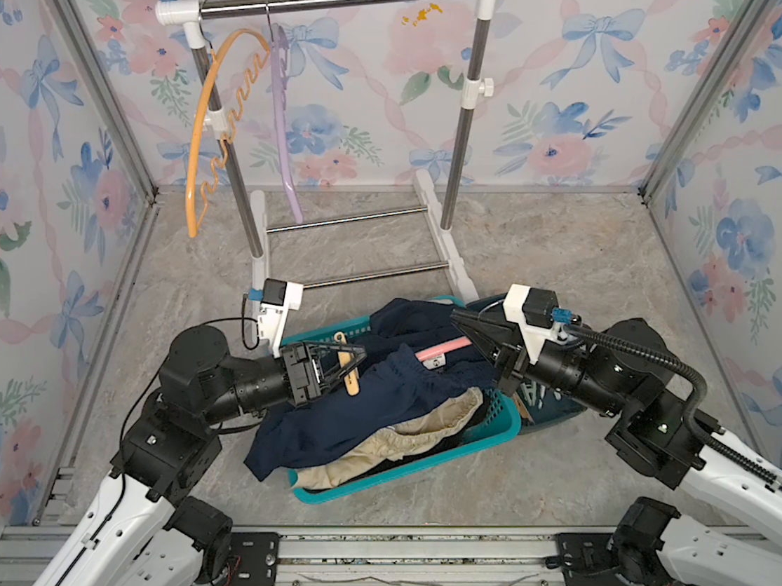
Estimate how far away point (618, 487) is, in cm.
82.6
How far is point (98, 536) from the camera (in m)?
0.469
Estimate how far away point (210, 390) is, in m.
0.532
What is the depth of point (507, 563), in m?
0.772
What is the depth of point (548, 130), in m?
1.151
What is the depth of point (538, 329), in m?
0.535
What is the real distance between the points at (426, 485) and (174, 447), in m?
0.457
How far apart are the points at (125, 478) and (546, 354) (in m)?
0.447
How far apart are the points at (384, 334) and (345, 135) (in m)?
0.503
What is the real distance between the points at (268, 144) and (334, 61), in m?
0.257
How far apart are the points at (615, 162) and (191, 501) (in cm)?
109.8
